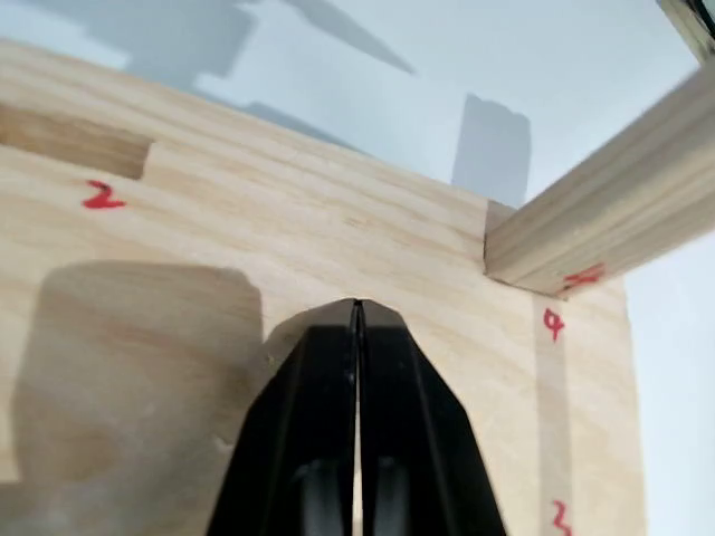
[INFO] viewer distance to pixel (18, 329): 8.0 centimetres.
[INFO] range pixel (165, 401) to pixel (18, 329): 3.9 centimetres.
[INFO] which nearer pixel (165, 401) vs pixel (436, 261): Pixel (165, 401).
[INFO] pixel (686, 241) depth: 9.8 centimetres.
